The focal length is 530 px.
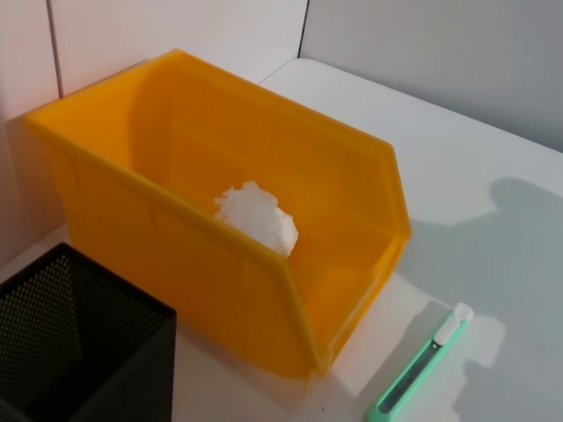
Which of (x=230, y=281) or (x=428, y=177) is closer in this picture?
(x=230, y=281)

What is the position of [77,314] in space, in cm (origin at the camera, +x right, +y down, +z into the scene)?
(-10.8, 5.5, 29.5)

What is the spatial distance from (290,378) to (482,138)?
0.415m

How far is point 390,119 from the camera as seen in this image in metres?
0.620

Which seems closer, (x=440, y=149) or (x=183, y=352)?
(x=183, y=352)

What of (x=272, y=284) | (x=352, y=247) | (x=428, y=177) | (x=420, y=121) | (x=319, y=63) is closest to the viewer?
(x=272, y=284)

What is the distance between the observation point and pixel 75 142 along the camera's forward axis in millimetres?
304

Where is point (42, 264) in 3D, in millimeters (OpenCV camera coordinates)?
(-110, 24, 257)

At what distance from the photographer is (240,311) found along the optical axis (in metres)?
0.310

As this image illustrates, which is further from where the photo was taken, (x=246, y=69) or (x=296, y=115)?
(x=246, y=69)

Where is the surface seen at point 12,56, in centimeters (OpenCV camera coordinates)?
(-15.2, -9.1, 31.3)

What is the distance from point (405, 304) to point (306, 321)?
0.523 feet

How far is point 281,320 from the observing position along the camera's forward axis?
287 millimetres

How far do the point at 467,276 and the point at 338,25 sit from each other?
36.3cm

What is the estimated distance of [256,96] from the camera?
0.381 metres

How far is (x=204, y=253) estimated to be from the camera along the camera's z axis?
0.980 ft

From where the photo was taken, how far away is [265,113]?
1.252 ft

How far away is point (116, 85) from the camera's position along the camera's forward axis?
0.364 meters

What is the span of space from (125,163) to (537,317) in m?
0.339

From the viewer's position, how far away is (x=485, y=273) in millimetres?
450

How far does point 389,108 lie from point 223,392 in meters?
0.421

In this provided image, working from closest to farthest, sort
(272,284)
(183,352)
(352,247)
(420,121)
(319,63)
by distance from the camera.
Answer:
1. (272,284)
2. (183,352)
3. (352,247)
4. (420,121)
5. (319,63)

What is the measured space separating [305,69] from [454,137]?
0.674 ft
